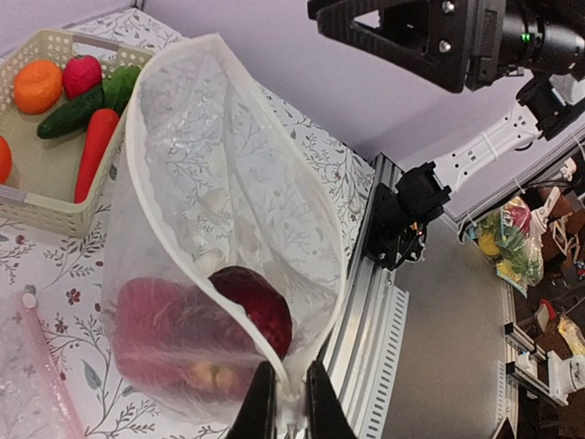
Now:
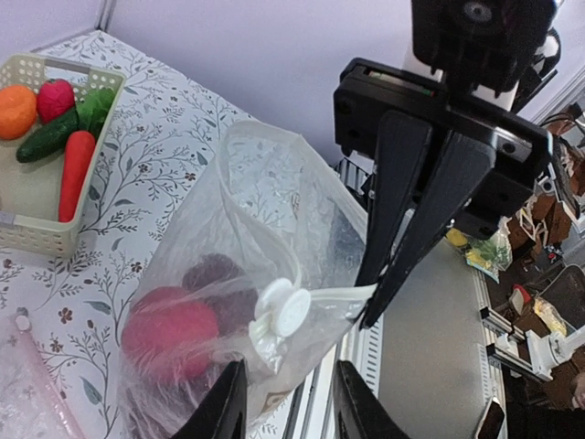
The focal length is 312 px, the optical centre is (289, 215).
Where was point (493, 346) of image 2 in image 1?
[513, 364]
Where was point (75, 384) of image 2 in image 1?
[76, 367]
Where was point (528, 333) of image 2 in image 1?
[550, 354]
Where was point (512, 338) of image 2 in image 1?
[533, 358]
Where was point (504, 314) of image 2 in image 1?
[527, 329]
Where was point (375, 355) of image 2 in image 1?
[391, 364]
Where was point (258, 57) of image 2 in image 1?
[297, 42]
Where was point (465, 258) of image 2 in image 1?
[496, 269]
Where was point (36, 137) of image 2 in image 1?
[58, 113]
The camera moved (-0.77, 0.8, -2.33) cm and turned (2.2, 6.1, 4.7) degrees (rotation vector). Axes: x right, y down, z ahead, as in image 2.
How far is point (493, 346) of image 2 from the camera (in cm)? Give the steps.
Same point in image 1: (513, 364)
Lens distortion: too large to triangulate
Depth: about 60.6 cm
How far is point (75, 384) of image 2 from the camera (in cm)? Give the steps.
Same point in image 1: (76, 367)
Lens distortion: too large to triangulate
Depth: about 22.4 cm
